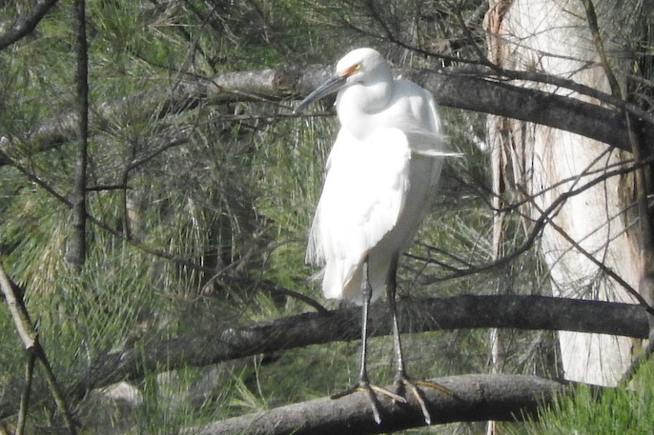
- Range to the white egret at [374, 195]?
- approx. 7.8 feet
